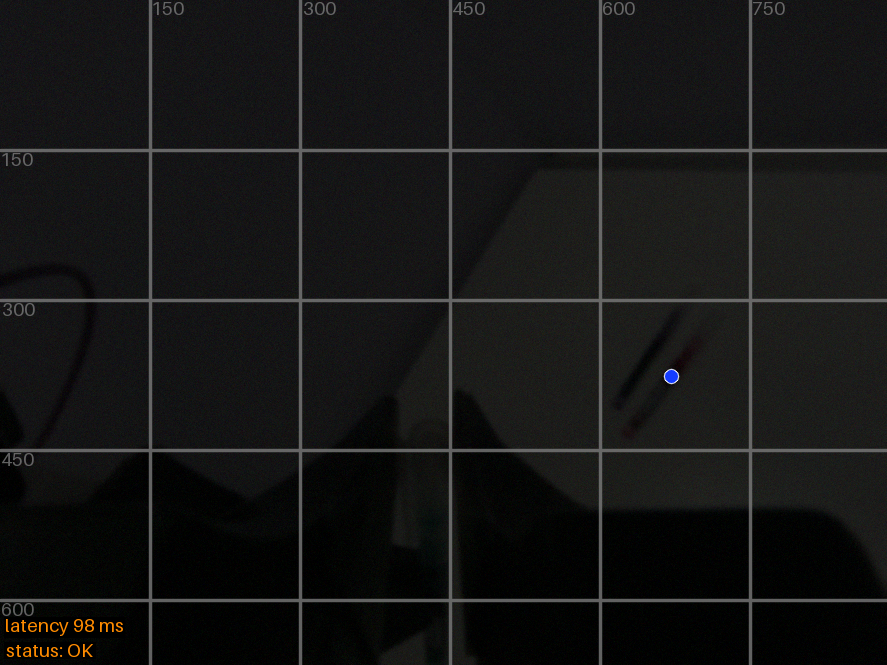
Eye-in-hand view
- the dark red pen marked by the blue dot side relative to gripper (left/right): right
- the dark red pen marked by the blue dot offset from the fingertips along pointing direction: 208 mm
